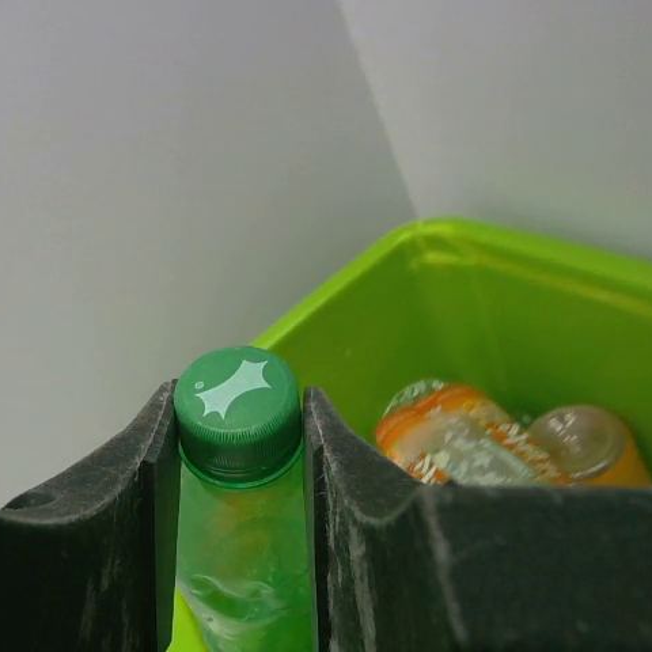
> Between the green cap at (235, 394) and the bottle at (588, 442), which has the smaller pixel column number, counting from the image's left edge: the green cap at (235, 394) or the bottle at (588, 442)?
The green cap.
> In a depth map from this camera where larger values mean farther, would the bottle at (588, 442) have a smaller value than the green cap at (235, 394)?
No.
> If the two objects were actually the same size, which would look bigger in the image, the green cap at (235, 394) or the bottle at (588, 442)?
The green cap.
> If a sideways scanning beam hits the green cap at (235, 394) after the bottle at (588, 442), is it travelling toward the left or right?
Left.
